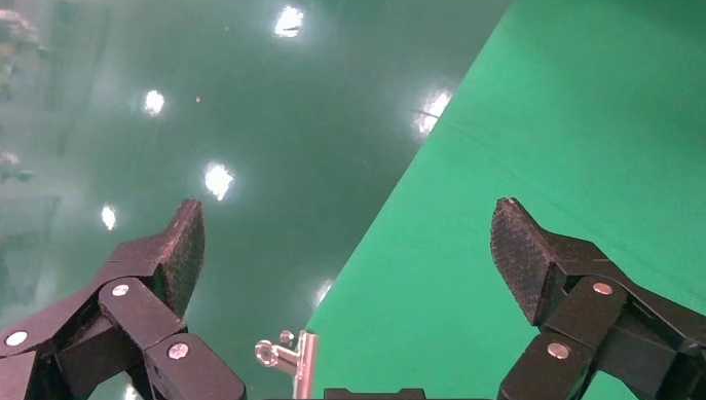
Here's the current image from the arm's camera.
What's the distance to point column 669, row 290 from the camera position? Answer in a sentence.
The distance between the lens and point column 669, row 290 is 32.8 cm.

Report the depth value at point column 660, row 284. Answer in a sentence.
From the lens, point column 660, row 284 is about 33.0 cm away.

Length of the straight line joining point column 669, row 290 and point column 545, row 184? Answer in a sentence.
From point column 669, row 290 to point column 545, row 184 it is 10.3 cm.

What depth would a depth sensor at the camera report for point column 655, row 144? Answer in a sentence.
The camera sees point column 655, row 144 at a depth of 33.2 cm.

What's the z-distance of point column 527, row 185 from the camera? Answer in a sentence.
Judging by eye, point column 527, row 185 is 37.7 cm from the camera.

